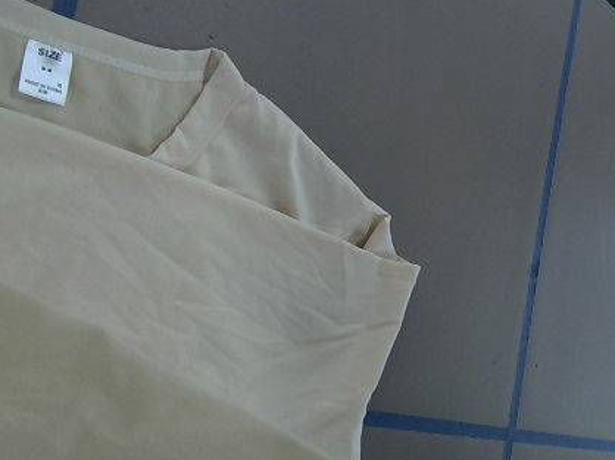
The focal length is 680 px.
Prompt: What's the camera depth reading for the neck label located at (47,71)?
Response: ~315 mm.

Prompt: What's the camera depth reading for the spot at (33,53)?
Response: ~311 mm.

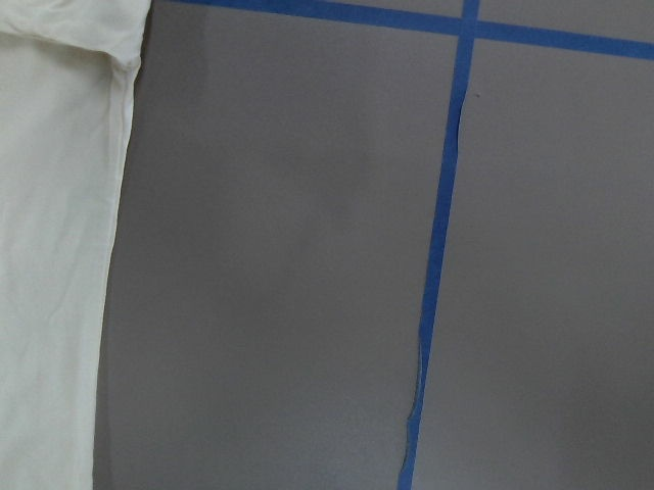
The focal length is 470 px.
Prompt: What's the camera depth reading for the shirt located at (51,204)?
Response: ~277 mm.

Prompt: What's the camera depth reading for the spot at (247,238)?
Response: ~294 mm.

